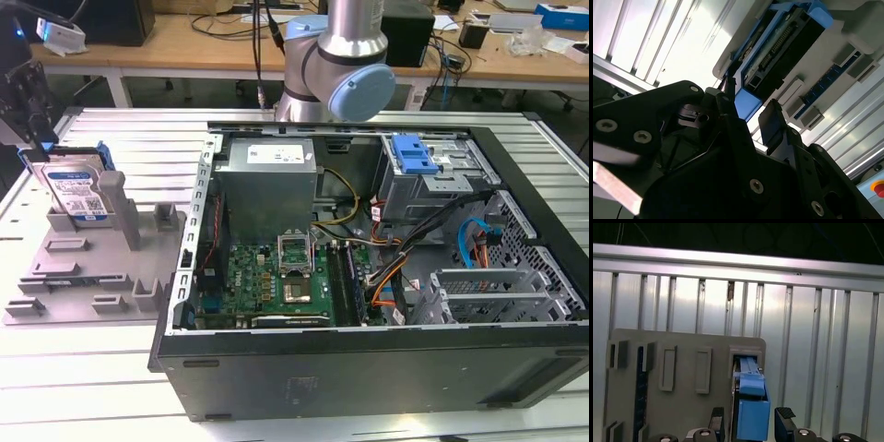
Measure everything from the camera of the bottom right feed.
The disk at (x=752, y=386) has a depth from the camera of 150 mm.
Comparing point (x=684, y=231) and point (x=745, y=354), the more distant object is point (x=684, y=231).
Of point (x=654, y=323) and point (x=809, y=242), the one farther from the camera is point (x=809, y=242).
The estimated depth of point (x=593, y=257) from the camera is 304 mm.
